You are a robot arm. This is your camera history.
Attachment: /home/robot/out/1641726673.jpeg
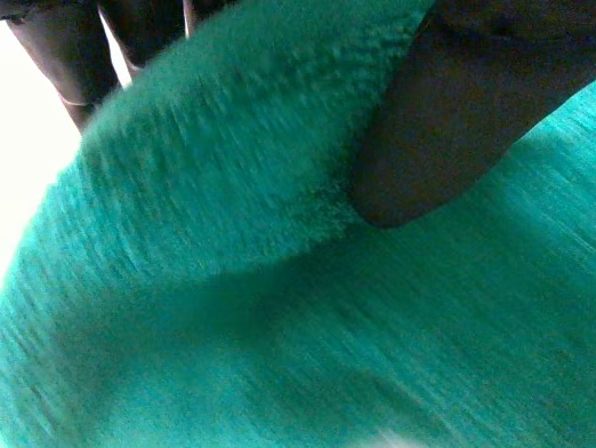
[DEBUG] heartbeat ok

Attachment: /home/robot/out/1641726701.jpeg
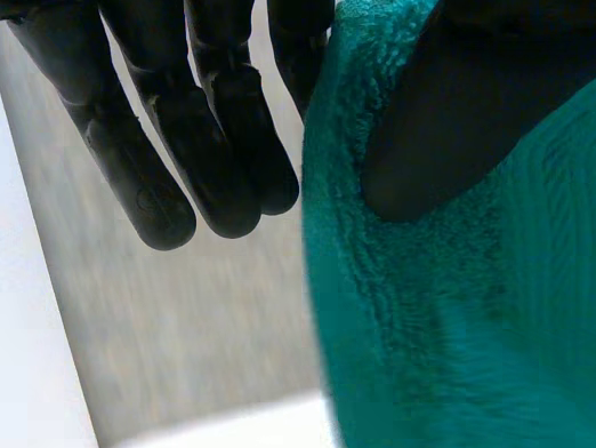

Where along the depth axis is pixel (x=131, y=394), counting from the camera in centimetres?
65 centimetres
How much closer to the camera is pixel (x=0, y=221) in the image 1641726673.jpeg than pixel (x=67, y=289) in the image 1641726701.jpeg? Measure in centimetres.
8 centimetres
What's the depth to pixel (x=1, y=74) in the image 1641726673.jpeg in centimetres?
55 centimetres
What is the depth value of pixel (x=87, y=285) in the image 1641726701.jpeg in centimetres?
64 centimetres
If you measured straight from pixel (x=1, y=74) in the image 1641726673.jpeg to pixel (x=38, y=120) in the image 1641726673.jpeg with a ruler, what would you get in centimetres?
7 centimetres
